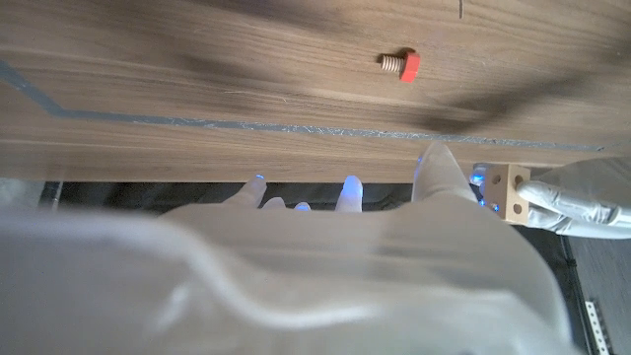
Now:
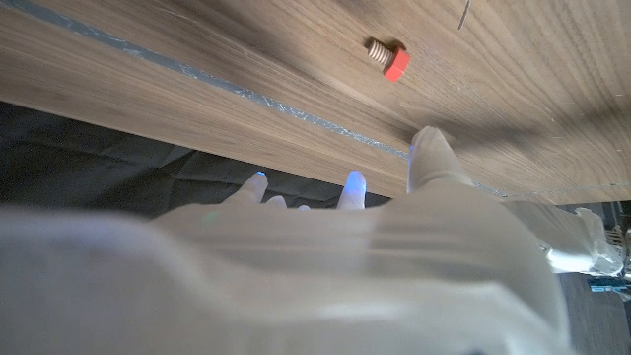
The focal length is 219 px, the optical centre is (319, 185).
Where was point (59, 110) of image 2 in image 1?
[169, 178]
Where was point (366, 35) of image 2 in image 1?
[376, 54]
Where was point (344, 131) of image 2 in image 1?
[380, 133]
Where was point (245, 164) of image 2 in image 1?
[300, 184]
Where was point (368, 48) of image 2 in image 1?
[380, 63]
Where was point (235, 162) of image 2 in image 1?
[291, 185]
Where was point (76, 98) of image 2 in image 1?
[178, 167]
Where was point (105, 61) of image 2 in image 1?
[194, 137]
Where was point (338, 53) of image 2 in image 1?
[356, 75]
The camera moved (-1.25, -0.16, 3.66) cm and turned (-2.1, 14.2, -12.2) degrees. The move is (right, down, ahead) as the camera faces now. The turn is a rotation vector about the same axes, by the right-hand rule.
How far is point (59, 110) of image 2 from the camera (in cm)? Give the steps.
Same point in image 1: (169, 178)
Lens distortion: small, but non-square pixels can throw off triangulation
Depth by eye ≈ 33.2 cm
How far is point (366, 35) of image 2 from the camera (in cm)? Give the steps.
Same point in image 1: (376, 54)
Lens distortion: small, but non-square pixels can throw off triangulation
Depth by eye ≈ 18.3 cm
